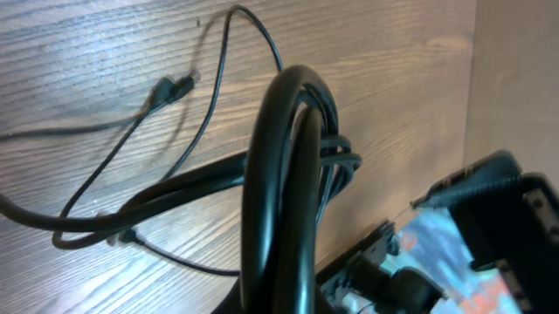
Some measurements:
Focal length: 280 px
Operator: Which lies at the greater depth: the point at <144, 105> or the point at <346, 120>?
Robot: point at <346, 120>
Operator: Which of the point at <208, 60> and the point at <22, 139> is at the front, depth-wise?
Robot: point at <22, 139>
Operator: What depth would a depth sensor at the camera report for the point at <39, 205>? Use inches. A rough figure will do.
Robot: 10
Operator: The point at <144, 105> and the point at <208, 60>: distance? Use inches. A rough figure will do.
Robot: 3
